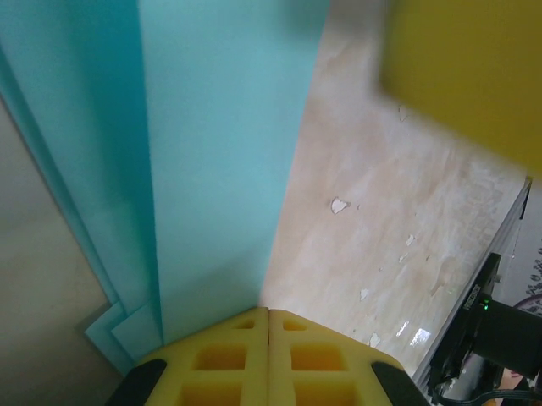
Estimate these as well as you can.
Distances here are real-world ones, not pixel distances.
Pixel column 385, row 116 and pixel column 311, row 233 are 5 centimeters apart.
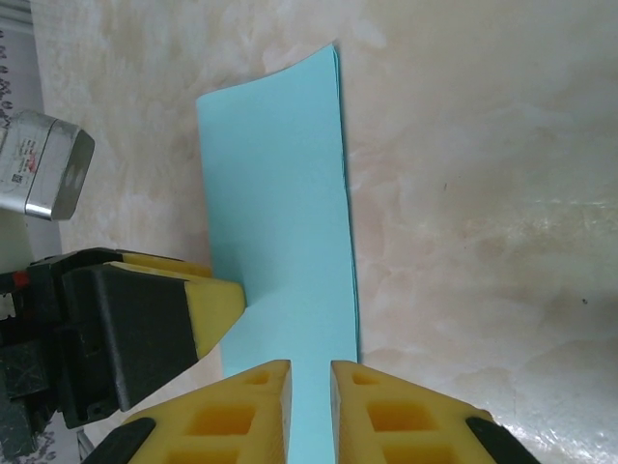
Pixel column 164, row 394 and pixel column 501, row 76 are 34 centimeters apart.
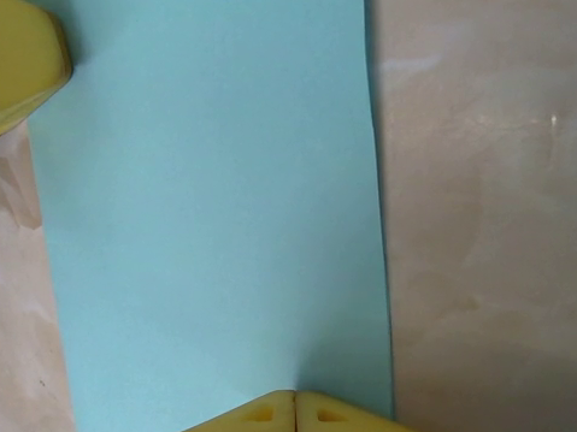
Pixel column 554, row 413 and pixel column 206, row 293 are 7 centimeters apart.
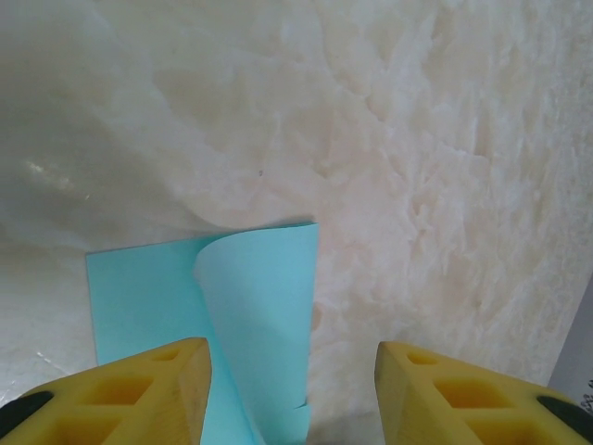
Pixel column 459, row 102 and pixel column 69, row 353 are 25 centimeters apart.
